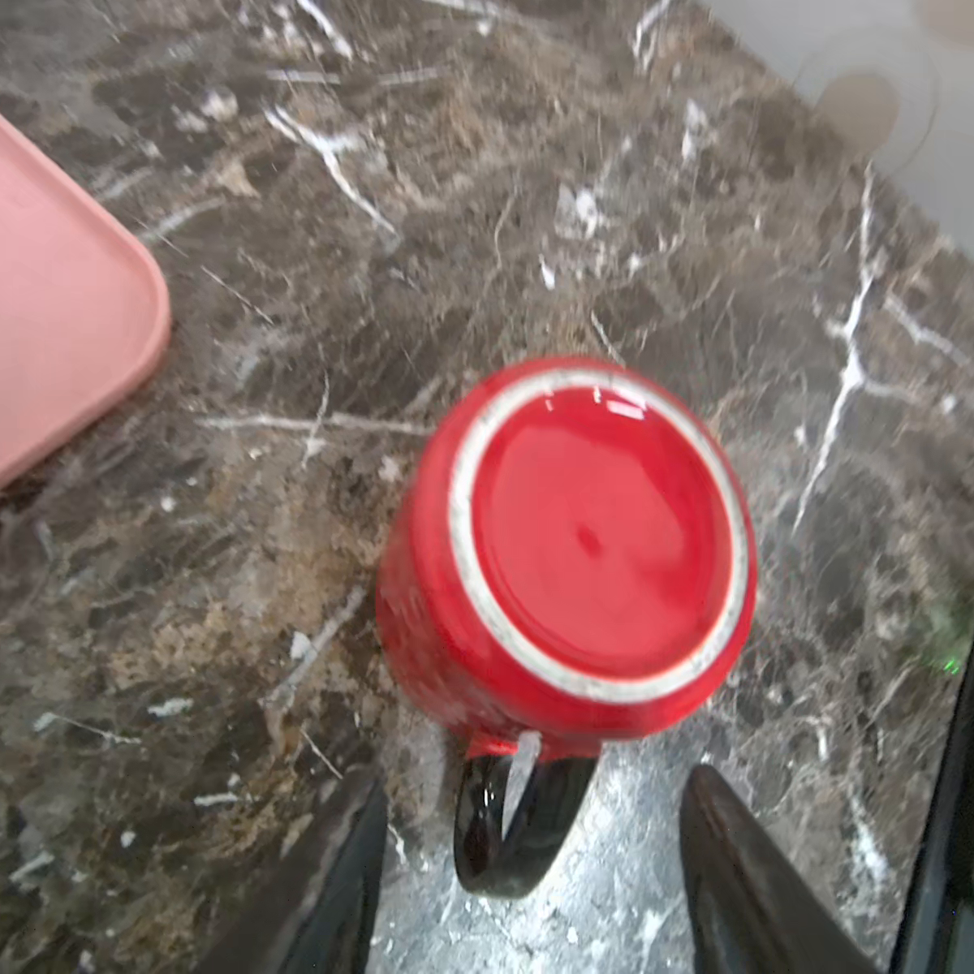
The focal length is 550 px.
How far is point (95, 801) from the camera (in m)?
0.142
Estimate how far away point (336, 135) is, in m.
0.234
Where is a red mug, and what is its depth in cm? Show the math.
Pixel: (567, 573)
Edges: (408, 492), (663, 729)
Span in pixels = √((663 - 408)² + (729 - 492)²) = 348 px
True span ≈ 6.7 cm
Distance = focal length · true span / span in pixels = 550 · 6.7 / 348 = 10.6 cm
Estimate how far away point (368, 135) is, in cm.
23.9
